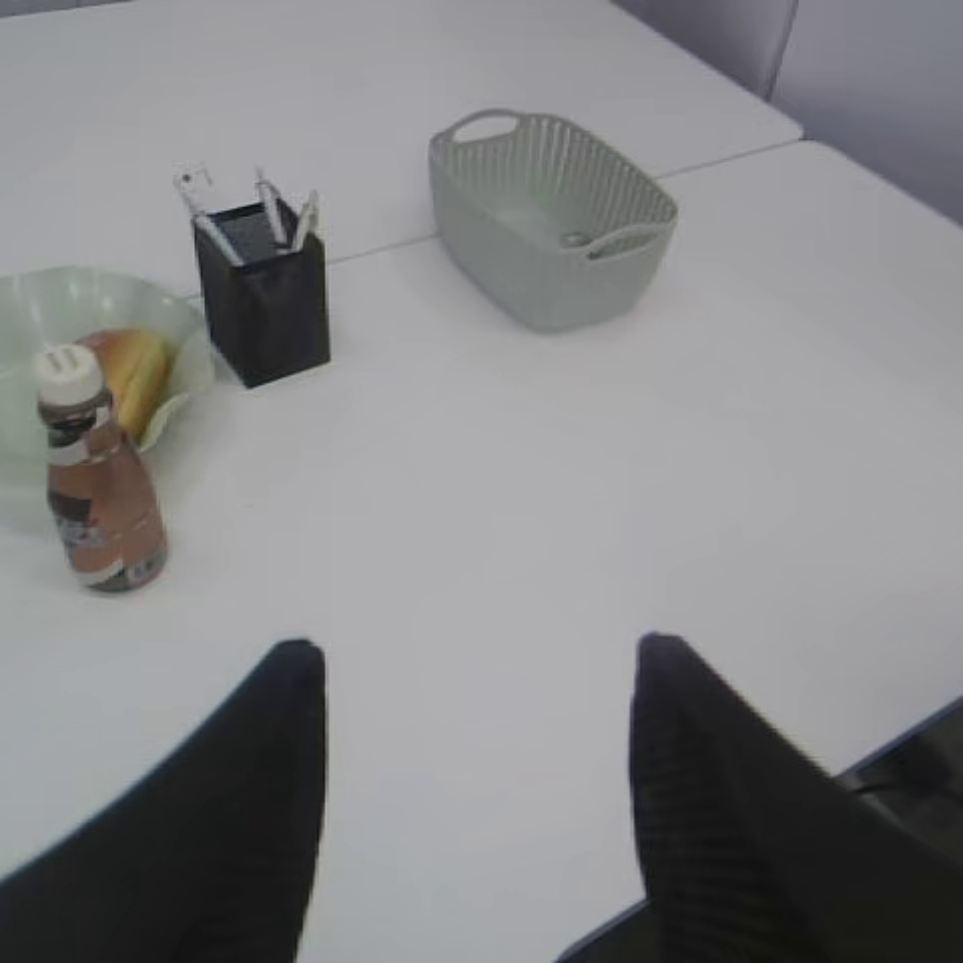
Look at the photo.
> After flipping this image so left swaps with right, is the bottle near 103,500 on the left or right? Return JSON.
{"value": "right"}
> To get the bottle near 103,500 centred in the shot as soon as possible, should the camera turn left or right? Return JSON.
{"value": "left"}
